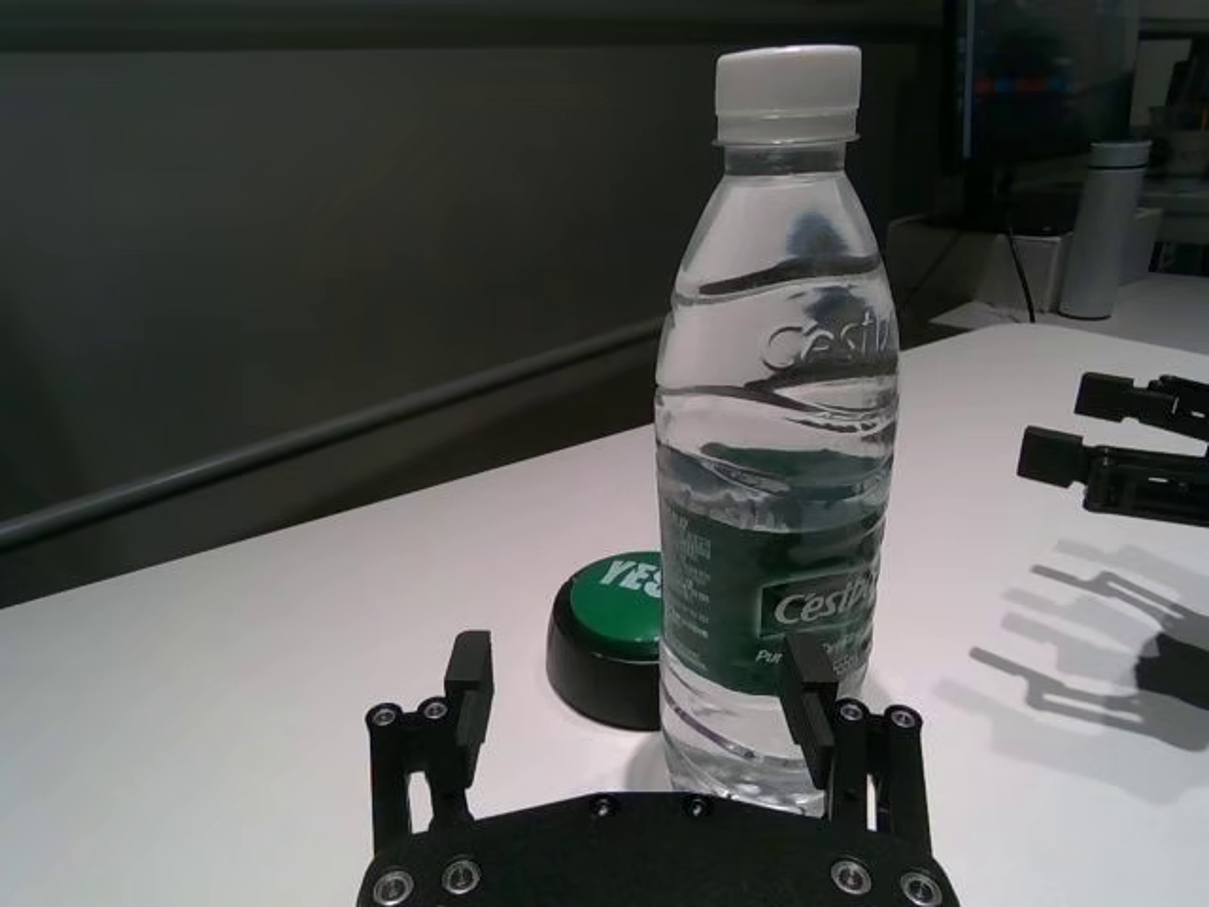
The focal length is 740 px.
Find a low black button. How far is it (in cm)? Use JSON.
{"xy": [609, 649], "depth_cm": 28.5}
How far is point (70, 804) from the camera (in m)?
0.275
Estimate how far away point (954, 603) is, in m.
0.340
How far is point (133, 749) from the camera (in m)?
0.298
